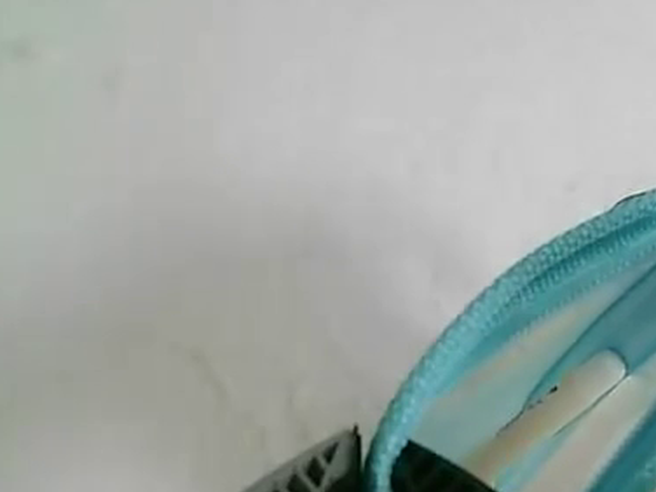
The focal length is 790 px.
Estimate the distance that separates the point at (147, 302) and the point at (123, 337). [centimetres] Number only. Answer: 2
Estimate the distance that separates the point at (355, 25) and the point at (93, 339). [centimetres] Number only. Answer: 21
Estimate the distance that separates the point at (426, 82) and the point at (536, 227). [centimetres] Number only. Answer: 10
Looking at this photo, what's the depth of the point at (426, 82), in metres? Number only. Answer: 0.41
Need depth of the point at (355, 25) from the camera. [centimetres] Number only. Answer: 43
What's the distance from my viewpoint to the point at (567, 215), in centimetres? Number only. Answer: 37
